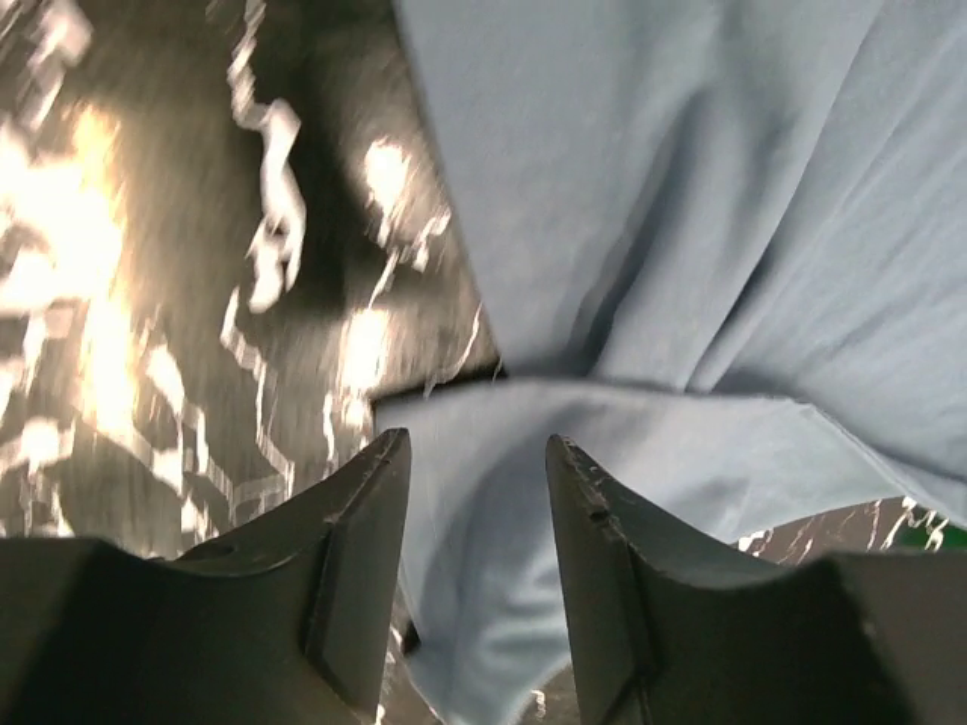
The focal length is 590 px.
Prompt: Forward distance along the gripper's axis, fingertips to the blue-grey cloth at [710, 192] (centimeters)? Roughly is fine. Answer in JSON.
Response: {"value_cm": 8}

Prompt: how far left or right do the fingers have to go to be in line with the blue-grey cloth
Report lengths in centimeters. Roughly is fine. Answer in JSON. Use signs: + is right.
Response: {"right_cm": 7}

